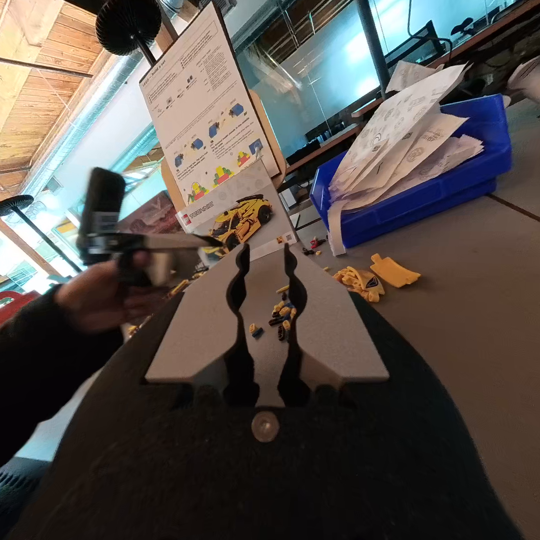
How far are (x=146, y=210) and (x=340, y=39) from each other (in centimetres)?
434.2

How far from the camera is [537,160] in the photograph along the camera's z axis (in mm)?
284

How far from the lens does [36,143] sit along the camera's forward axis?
14.182 ft

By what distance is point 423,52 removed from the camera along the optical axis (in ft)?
6.290

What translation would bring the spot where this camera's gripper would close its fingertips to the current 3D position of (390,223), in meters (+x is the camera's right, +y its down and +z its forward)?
(0.167, -0.049, 0.160)

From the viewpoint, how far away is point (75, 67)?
11.091 ft

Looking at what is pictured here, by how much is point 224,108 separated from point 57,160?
5251 millimetres

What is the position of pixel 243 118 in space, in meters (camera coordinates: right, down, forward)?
(-0.059, -0.346, 0.518)

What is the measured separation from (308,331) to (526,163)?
412mm

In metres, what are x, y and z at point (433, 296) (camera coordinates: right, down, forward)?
(0.145, 0.023, 0.201)

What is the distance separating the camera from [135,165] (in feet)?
16.299

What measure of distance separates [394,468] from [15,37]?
4519 mm

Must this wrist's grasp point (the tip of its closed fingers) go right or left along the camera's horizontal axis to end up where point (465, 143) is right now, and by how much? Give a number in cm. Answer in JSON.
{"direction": "right", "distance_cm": 24.4}

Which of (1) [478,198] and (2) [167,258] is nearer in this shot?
(2) [167,258]

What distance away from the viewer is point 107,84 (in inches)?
115.60

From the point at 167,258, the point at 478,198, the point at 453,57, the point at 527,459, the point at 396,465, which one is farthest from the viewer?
the point at 453,57

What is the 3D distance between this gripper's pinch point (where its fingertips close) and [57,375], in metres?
0.295

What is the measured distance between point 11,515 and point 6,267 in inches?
268.99

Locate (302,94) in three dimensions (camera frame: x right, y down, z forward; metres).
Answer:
(0.522, -2.838, 3.673)

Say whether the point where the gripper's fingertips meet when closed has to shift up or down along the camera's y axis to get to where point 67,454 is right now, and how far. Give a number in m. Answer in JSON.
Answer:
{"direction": "down", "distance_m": 0.055}

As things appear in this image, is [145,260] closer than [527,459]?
No

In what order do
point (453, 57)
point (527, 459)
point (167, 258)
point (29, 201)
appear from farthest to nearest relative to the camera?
point (29, 201), point (453, 57), point (167, 258), point (527, 459)

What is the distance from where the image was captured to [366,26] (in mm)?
489

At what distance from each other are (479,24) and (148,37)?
3.684 meters

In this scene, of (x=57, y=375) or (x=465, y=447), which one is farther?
(x=57, y=375)

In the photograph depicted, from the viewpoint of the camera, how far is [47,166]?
4063 mm

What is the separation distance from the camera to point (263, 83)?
3743mm
